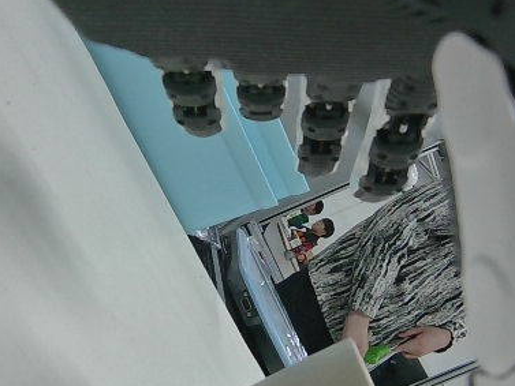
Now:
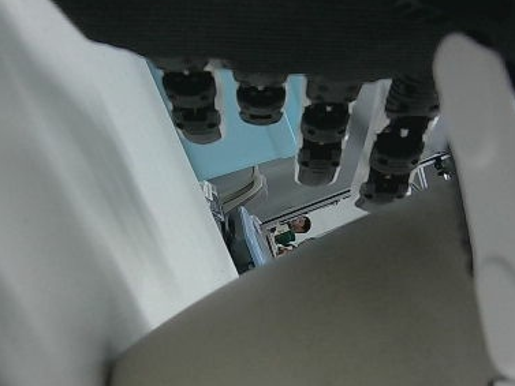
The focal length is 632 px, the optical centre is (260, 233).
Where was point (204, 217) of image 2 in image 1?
[193, 272]
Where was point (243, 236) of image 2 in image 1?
[240, 269]
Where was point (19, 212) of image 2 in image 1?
out of view
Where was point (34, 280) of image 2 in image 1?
out of view
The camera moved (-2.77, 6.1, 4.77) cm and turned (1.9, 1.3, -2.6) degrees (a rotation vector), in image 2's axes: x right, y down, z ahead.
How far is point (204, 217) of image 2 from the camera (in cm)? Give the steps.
In image 1: (193, 272)
Lens distortion: small
With the camera's turn undone = (193, 272) rotated by (-1.9, -1.3, 2.6) degrees = (176, 290)
Parallax in y = 290 - 217 = 73 px
Pixels from centre = 290 - 233 = 57 px
Depth = (focal length · move down - pixels from centre · move ahead) / parallax = (632 · 6.1 - 57 · 4.77) / 73 = (3855.2 - 271.89) / 73 = 3583.31 / 73 = 49.1 cm
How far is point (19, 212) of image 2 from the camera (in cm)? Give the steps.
In image 1: out of view, so can't triangulate
Depth ≈ 15.0 cm
